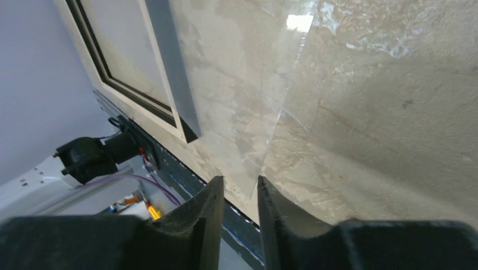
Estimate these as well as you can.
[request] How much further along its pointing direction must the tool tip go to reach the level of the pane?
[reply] The gripper's remaining advance to be level with the pane is 25.7 centimeters.
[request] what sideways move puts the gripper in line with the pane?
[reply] Compared with the fingertips, the pane sits off to the side by 16.9 centimeters left.
